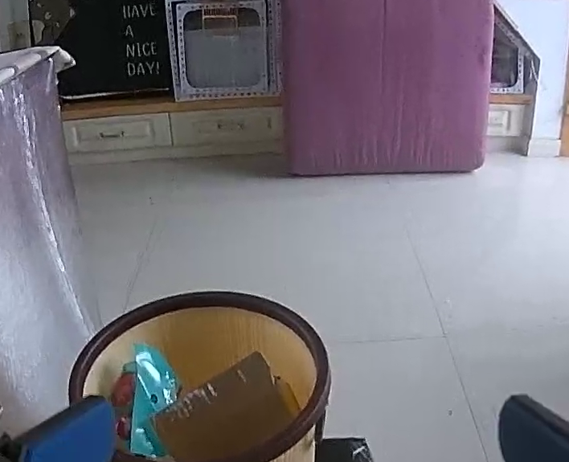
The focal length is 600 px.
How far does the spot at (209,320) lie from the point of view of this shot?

2 ft

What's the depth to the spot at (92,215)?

6 ft

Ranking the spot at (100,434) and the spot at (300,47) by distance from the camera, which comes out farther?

the spot at (300,47)

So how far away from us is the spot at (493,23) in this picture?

7 ft

